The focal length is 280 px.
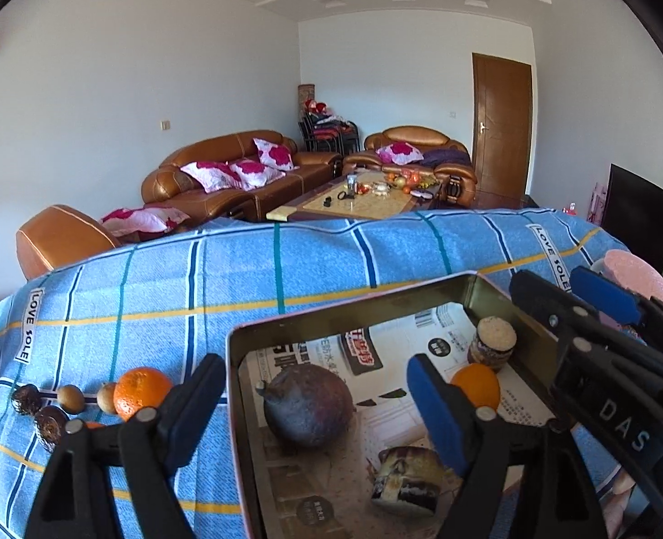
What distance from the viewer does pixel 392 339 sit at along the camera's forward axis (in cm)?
20.6

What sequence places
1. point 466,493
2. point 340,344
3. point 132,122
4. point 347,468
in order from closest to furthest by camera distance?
point 466,493 → point 347,468 → point 340,344 → point 132,122

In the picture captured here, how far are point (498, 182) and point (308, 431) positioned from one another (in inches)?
172.11

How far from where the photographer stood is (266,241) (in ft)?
0.81

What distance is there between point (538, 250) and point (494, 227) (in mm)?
64

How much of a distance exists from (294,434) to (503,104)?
440.7cm

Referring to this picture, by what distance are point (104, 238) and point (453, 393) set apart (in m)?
1.07

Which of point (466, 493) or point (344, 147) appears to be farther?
point (344, 147)

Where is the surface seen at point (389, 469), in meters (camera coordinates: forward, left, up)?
(0.102, -0.028, -0.091)

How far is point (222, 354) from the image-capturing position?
198 mm

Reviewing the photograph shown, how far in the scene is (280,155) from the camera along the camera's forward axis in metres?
2.78

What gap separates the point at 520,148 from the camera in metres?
3.06

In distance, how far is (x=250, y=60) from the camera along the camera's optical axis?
2.64 metres

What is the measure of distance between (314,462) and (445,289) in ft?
0.53

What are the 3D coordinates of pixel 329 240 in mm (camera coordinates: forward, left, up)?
(252, 2, 26)

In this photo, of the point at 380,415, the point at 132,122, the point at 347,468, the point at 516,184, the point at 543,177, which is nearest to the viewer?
the point at 347,468

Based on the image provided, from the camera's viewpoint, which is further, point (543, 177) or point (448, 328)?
point (543, 177)

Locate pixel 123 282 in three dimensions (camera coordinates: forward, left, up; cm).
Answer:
(21.5, 20.1, -1.0)

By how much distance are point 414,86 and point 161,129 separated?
3.25 meters

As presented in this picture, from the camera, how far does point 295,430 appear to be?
11.5 cm

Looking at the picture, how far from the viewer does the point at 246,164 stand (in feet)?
7.51

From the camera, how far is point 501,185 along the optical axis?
3.44 m

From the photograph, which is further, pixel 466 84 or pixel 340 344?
pixel 466 84
